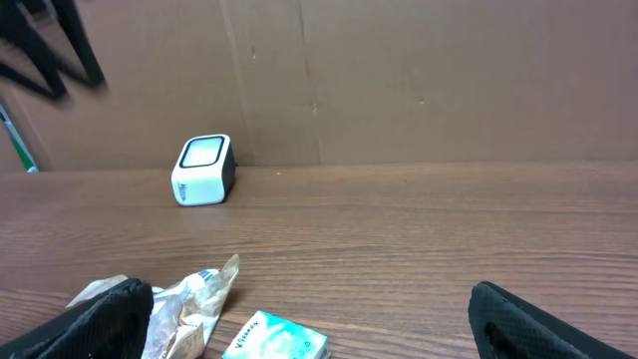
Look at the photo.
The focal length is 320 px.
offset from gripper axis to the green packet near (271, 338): left 3.7 cm / down 15.9 cm
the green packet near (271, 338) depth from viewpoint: 26.5 cm
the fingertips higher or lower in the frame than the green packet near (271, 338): higher
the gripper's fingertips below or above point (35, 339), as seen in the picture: above
